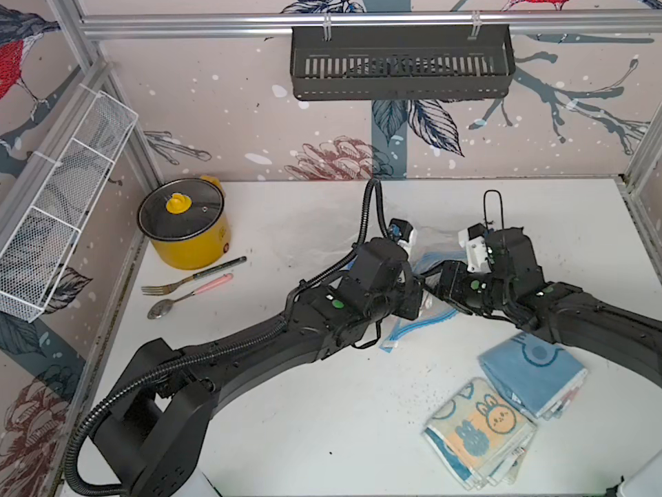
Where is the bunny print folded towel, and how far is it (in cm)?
(472, 413), 85.0 cm
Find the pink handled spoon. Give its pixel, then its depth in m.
(163, 306), 1.015 m
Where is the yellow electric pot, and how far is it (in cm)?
(185, 221), 100.0 cm
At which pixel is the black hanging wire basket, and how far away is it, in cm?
(325, 67), 94.8 cm
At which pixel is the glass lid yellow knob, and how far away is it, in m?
(183, 208), 1.004 m
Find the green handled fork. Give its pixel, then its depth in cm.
(149, 291), 102.9 cm
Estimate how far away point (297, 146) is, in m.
1.204
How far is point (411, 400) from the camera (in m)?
0.887
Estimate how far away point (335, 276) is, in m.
0.679
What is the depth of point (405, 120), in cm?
115.7
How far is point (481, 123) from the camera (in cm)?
115.8
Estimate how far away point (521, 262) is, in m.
0.714
